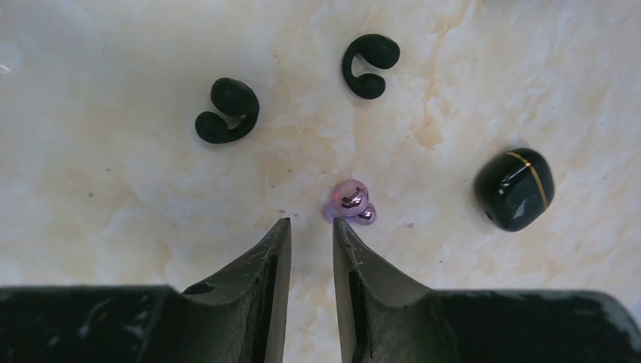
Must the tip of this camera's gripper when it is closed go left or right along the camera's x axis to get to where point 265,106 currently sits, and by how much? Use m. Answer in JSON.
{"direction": "left", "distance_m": 0.020}

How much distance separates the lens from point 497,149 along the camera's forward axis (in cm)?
20.0

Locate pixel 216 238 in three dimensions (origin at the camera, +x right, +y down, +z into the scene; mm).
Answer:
(-50, 26, 158)

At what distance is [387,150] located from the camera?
0.172 m

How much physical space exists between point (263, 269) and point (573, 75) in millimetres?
220

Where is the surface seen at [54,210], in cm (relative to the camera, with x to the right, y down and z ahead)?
(-10.5, 1.1, 12.8)

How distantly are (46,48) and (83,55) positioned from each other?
0.40 inches

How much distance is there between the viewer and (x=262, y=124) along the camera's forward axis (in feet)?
0.467

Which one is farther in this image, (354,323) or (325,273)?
(325,273)

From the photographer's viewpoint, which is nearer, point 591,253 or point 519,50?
point 519,50

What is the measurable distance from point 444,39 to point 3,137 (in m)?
0.183

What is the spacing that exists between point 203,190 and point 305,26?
8.2 centimetres

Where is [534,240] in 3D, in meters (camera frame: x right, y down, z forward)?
(0.170, 0.045, 0.257)

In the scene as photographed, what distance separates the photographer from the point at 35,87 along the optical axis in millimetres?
110

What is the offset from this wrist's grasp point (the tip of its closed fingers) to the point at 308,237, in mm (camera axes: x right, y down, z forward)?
(-2, 8, 28)

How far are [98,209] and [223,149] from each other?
0.184 feet

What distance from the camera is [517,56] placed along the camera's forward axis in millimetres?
176

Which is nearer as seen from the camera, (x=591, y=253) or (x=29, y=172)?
(x=29, y=172)

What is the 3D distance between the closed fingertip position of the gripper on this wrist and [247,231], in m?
0.035

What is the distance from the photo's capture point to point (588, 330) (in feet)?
0.105

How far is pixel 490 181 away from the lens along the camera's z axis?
193 millimetres

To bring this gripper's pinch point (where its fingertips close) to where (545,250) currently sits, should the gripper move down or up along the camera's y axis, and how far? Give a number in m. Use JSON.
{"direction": "down", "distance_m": 0.035}

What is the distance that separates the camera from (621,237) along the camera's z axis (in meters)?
0.310

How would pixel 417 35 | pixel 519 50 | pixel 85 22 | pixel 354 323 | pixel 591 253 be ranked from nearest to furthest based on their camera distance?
pixel 354 323, pixel 85 22, pixel 417 35, pixel 519 50, pixel 591 253

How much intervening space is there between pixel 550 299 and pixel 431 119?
0.151 m

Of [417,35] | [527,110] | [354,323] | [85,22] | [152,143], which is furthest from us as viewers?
[527,110]

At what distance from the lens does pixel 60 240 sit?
133 millimetres
